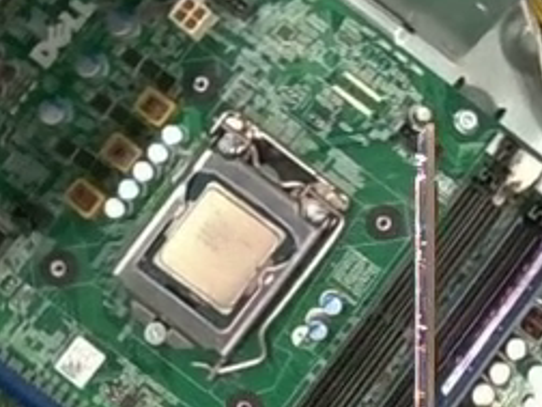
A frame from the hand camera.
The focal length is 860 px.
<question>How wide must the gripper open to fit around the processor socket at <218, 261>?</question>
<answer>49 mm.</answer>
